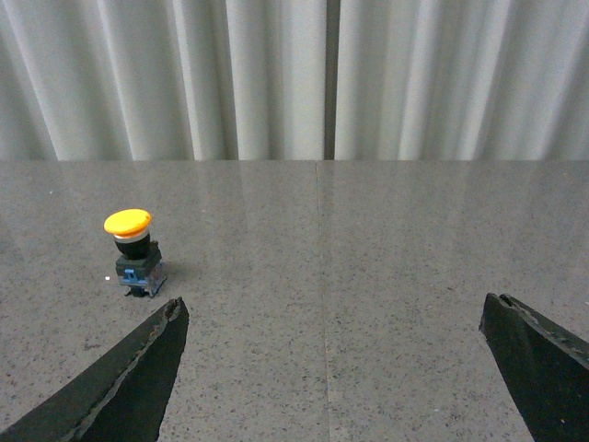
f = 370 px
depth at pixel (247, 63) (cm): 59.8
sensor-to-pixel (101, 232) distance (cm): 44.9
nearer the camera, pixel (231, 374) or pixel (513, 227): pixel (231, 374)
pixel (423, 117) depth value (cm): 64.3
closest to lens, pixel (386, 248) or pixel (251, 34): pixel (386, 248)
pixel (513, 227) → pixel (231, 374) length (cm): 38.2
